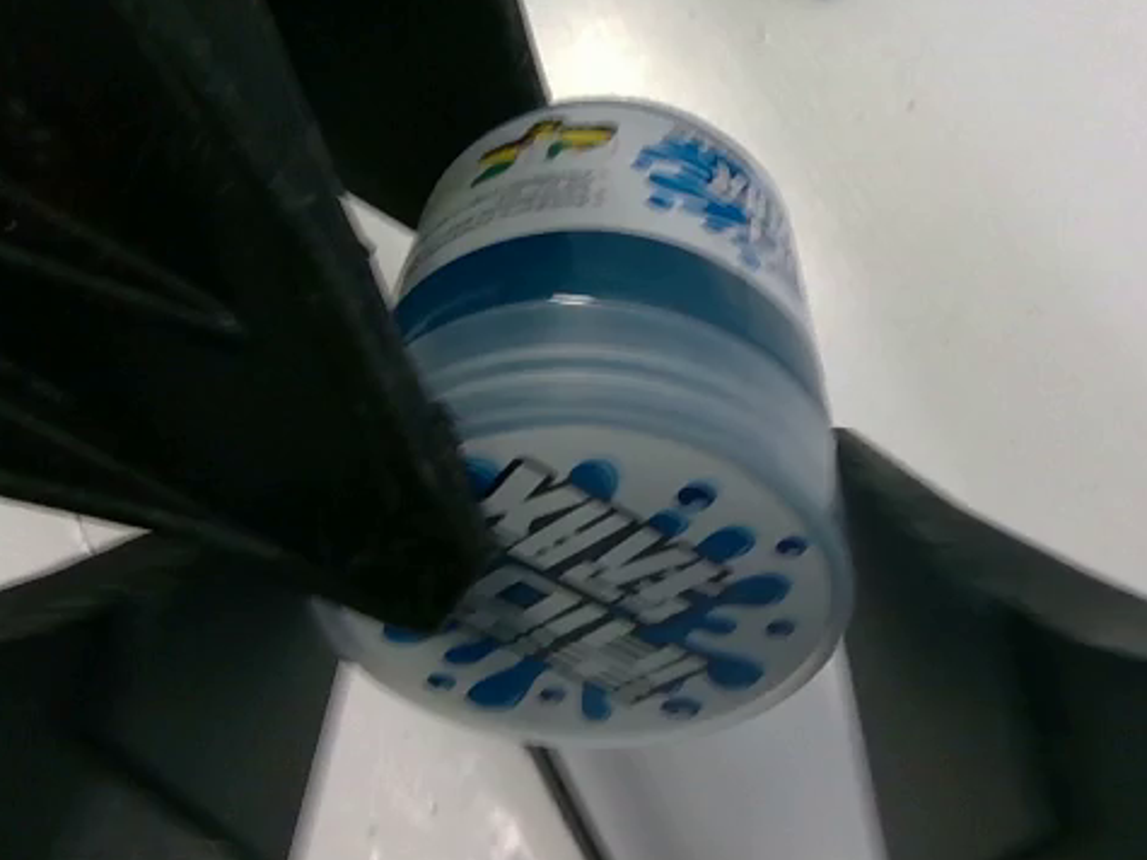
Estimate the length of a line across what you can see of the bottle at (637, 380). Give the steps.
Real span: about 8.6 cm
Endpoints: (567, 739), (689, 116)
Span in pixels = sqrt((689 - 567)^2 + (739 - 116)^2) = 635 px
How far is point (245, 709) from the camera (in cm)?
10.1
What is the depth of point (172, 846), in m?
0.09
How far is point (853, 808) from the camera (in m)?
0.40
